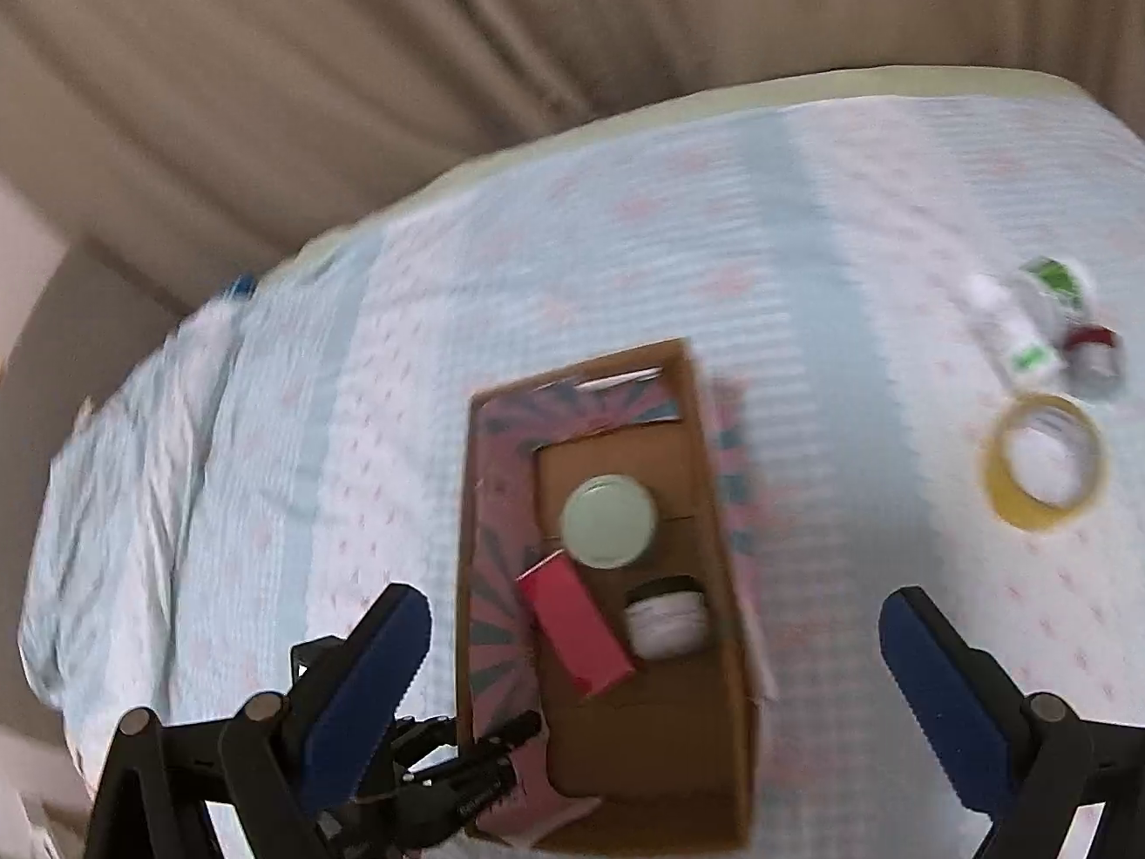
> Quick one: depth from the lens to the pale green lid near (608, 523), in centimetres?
36.8 cm.
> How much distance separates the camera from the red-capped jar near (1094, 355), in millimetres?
299 mm.
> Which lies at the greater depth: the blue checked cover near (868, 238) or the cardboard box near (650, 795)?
The blue checked cover.
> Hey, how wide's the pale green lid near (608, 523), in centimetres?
7.3 cm.
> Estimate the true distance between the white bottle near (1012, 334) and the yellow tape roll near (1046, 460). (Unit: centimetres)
10.0 cm.
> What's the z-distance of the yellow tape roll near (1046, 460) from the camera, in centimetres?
32.4 cm.
